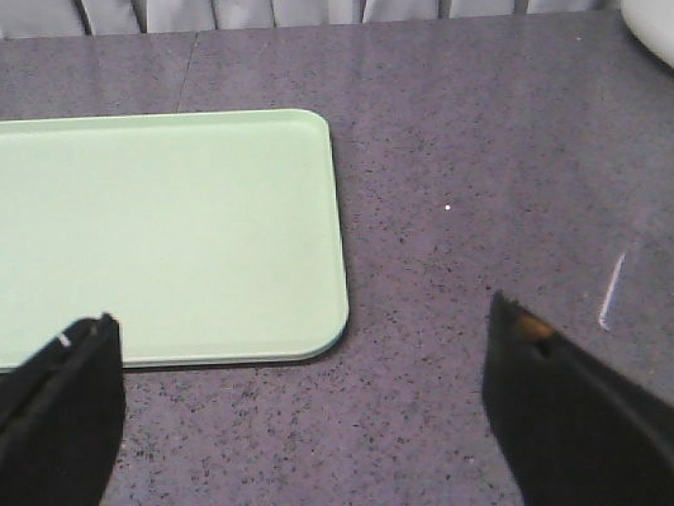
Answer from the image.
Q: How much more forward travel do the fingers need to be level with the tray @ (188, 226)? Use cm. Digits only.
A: 32.2
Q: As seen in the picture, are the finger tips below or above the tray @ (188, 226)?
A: below
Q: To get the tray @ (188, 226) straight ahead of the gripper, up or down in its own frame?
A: down
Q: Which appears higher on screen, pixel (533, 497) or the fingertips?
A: the fingertips
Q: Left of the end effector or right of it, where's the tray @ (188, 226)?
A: left
